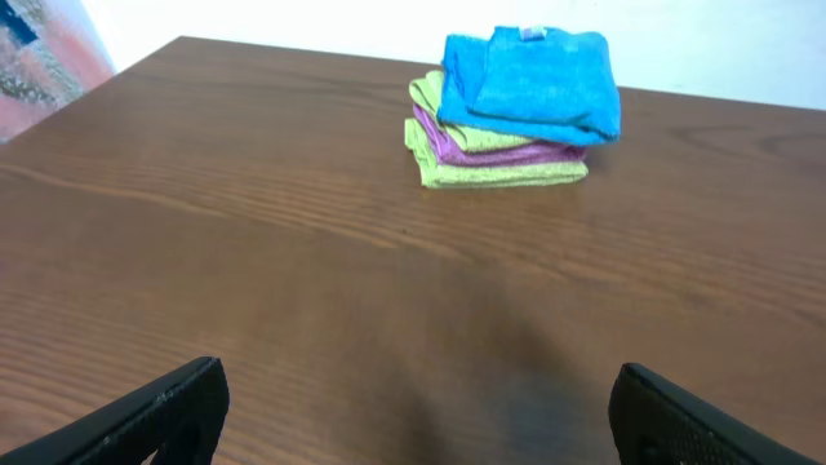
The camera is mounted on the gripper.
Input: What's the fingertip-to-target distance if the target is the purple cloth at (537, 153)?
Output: 0.321 m.
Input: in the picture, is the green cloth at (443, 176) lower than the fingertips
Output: No.
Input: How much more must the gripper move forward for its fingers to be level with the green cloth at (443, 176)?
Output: 0.294 m.
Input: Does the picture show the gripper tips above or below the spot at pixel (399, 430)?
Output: Above.
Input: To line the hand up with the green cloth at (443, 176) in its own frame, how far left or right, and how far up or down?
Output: Right by 0.025 m, then down by 0.049 m.
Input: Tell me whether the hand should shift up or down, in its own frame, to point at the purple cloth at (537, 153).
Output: Down.
